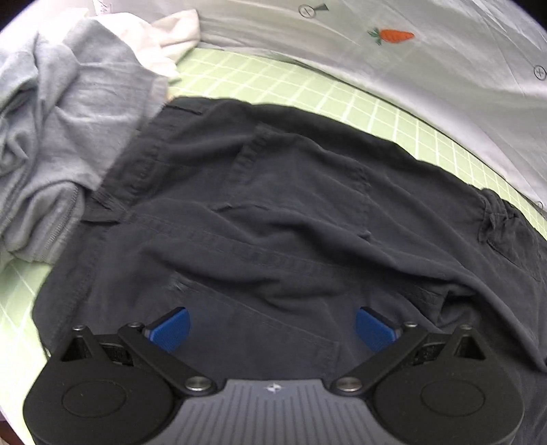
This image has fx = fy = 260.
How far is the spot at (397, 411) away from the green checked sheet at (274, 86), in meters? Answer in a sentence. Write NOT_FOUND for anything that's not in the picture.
The green checked sheet at (274, 86) lies at a distance from the spot at (397, 411) of about 0.390 m.
